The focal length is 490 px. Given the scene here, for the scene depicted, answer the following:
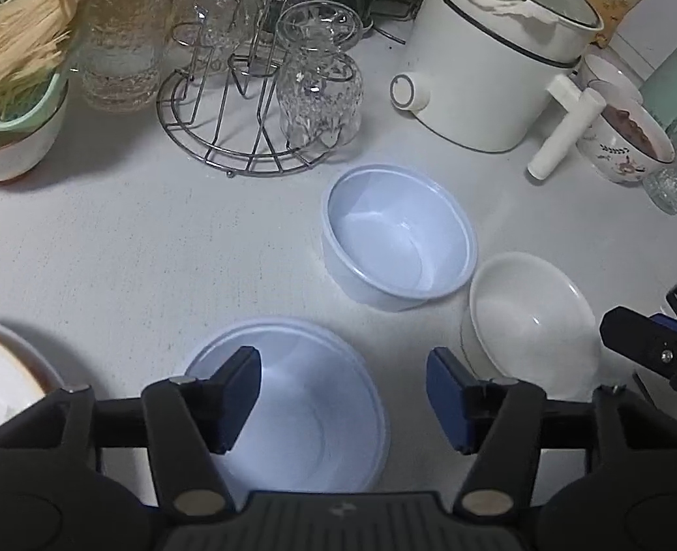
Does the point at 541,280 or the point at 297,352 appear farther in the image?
the point at 541,280

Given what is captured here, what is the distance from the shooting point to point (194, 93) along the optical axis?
1.353ft

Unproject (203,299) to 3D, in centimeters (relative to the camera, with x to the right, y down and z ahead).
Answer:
(-8.9, 1.6, 31.4)

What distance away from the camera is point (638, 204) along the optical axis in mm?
545

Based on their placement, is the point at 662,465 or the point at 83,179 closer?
the point at 662,465

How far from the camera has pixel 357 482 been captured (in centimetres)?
25.2

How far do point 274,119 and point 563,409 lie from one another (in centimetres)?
38.0

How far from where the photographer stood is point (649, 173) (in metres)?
0.503

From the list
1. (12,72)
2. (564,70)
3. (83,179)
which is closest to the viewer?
(12,72)

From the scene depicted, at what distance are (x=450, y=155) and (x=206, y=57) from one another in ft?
0.832

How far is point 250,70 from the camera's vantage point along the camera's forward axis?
44.7cm

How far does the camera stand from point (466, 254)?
349mm

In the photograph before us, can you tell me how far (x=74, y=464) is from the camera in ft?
0.210

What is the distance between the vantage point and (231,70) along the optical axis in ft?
1.409

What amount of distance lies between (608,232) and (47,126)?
1.793ft

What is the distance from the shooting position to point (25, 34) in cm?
21.7

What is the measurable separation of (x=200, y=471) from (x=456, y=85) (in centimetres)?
43.5

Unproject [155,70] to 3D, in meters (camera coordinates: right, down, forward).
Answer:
(-0.157, -0.172, 0.369)

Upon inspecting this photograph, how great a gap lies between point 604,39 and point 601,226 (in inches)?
24.22

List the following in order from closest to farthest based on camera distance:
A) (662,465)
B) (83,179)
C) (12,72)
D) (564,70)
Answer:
(662,465) < (12,72) < (83,179) < (564,70)

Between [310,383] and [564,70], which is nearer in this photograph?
[310,383]

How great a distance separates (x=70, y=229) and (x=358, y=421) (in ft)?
0.771

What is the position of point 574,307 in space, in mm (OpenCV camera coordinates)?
(185, 28, 353)
